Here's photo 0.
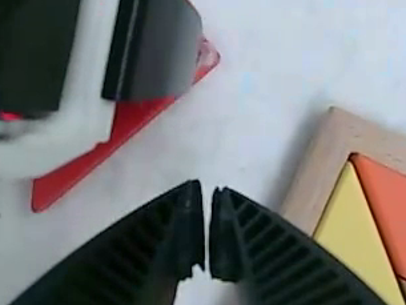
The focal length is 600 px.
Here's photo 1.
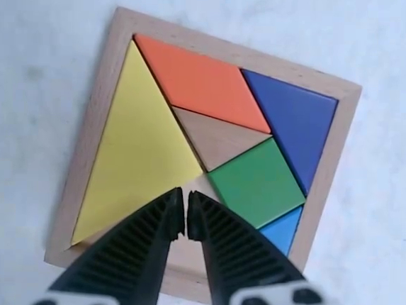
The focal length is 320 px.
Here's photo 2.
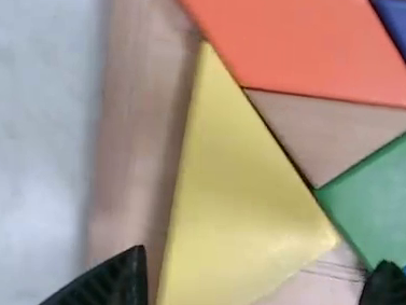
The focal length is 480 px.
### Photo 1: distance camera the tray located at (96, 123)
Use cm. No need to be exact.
15

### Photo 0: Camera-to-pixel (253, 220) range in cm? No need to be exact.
12

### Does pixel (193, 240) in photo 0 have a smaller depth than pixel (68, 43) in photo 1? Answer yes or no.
yes

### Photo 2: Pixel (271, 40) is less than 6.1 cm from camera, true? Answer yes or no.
no

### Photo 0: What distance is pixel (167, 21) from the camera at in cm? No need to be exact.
11

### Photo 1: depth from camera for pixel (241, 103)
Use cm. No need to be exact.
15

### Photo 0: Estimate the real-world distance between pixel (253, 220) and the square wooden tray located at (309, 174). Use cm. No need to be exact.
6

